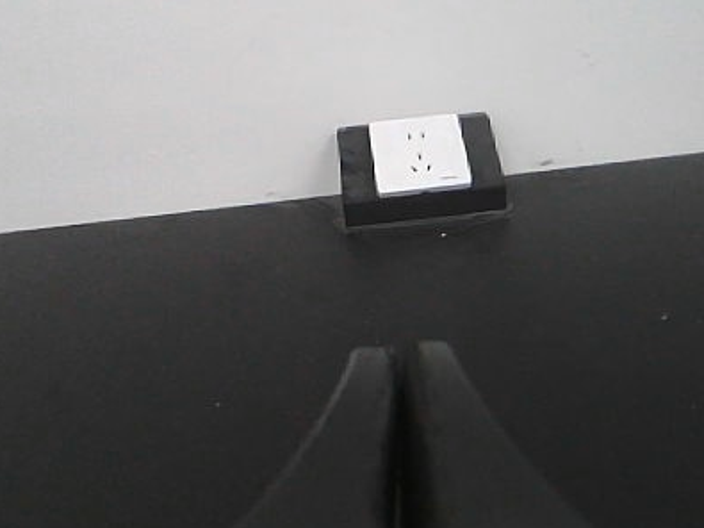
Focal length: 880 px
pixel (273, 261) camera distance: 0.729 m
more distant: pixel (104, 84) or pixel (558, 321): pixel (104, 84)
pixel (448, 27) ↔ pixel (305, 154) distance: 0.179 m
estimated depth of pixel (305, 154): 0.837 m
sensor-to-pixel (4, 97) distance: 0.806 m
